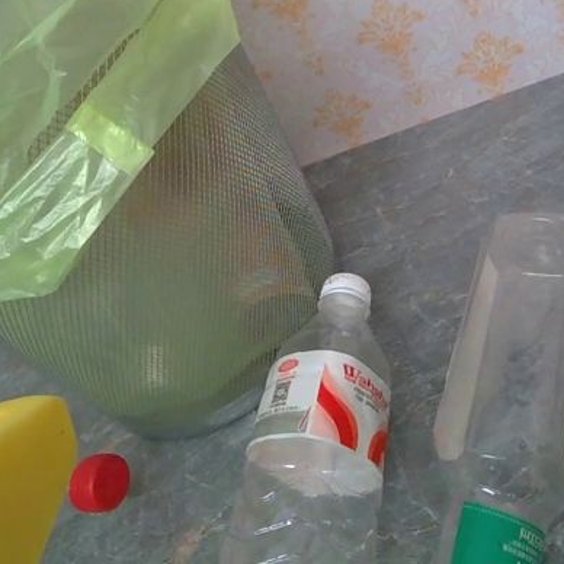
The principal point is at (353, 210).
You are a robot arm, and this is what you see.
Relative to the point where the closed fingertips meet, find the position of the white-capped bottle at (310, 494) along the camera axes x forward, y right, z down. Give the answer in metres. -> 0.155, -0.019, 0.090
